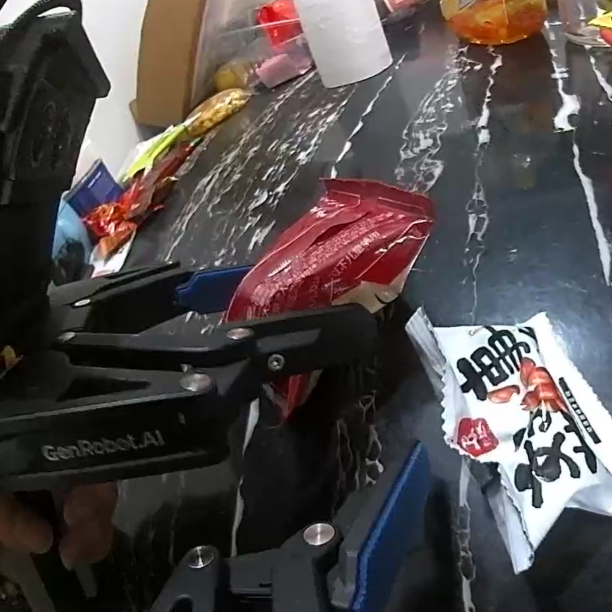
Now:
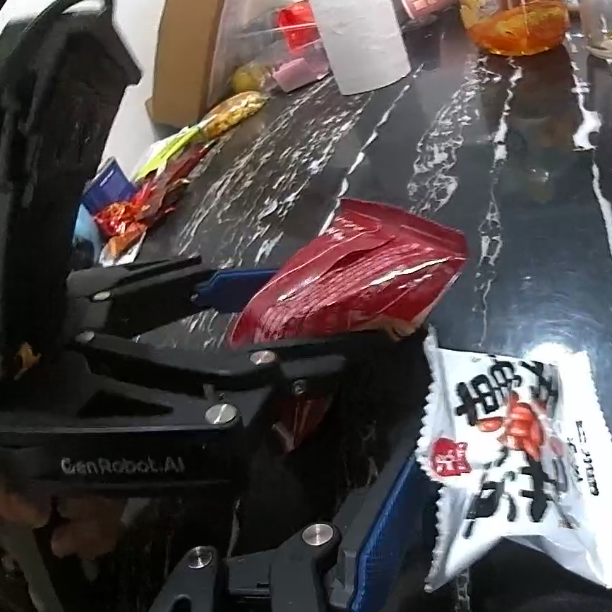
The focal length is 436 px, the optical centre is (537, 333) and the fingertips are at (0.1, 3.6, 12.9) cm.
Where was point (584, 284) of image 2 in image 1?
[568, 254]
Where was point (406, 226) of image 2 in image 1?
[383, 198]
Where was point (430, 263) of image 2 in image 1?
[402, 227]
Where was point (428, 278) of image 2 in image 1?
[401, 241]
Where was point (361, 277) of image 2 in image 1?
[339, 246]
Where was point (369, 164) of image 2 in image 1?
[354, 155]
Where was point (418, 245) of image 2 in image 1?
[393, 213]
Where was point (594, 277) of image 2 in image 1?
[578, 247]
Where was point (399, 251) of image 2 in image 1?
[375, 220]
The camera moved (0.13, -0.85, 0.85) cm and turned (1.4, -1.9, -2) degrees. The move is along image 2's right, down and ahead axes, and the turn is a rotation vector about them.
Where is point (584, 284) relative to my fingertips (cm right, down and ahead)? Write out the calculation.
Match in image 1: (568, 254)
Lens distortion: too large to triangulate
Depth by eye ≈ 16.9 cm
Right of the camera = (x - centre x) * depth / focal length = (584 - 537) * 16.9 / 436 = 1.8 cm
Down from the camera = (y - centre y) * depth / focal length = (284 - 333) * 16.9 / 436 = -1.9 cm
Offset = (right, down, depth) - fingertips = (1.8, -1.9, 16.9) - (0.1, 3.6, 12.9) = (1.7, -5.5, 4.0) cm
Between the fingers? no
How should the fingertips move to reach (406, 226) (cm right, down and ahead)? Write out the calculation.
Match in image 1: (383, 198)
Lens distortion: too large to triangulate
Depth by eye ≈ 13.1 cm
Right of the camera ≈ -4.2 cm
Down from the camera ≈ -3.4 cm
Offset = (right, down, depth) - fingertips = (-4.2, -3.4, 13.1) - (0.1, 3.6, 12.9) = (-4.3, -7.0, 0.2) cm
Between the fingers? no
